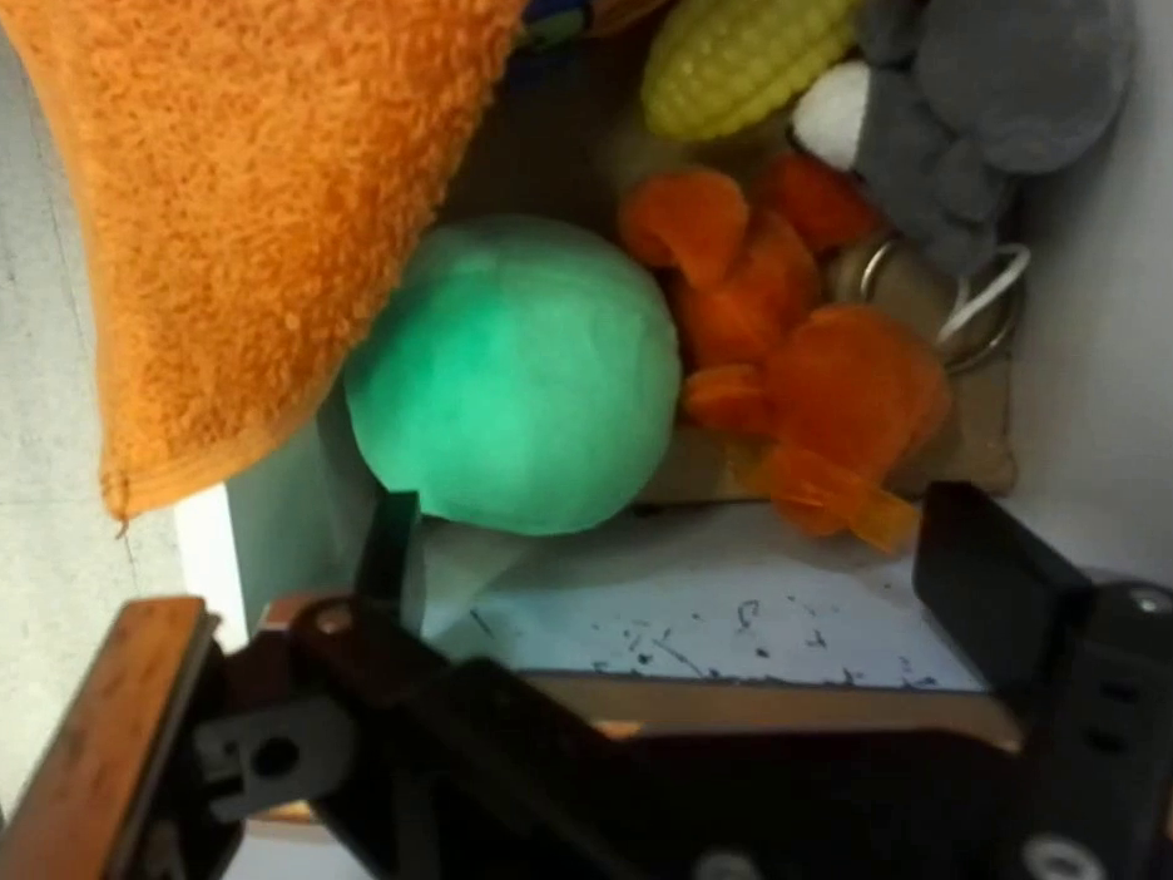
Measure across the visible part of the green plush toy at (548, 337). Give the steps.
Actual size ≈ 6.3 cm
Endpoints: (440, 516), (608, 241)
Size in the image = √((608 - 440)² + (516 - 241)²) = 322 px
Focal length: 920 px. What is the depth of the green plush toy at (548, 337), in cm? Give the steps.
Distance from the camera = focal length · actual size / size in the image = 920 · 6.3 / 322 = 18.0 cm
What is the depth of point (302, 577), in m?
0.190
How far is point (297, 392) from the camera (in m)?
0.147
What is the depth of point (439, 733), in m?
0.086
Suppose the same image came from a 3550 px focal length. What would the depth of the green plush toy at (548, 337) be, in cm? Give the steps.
Distance from the camera = focal length · actual size / size in the image = 3550 · 6.3 / 322 = 69.5 cm
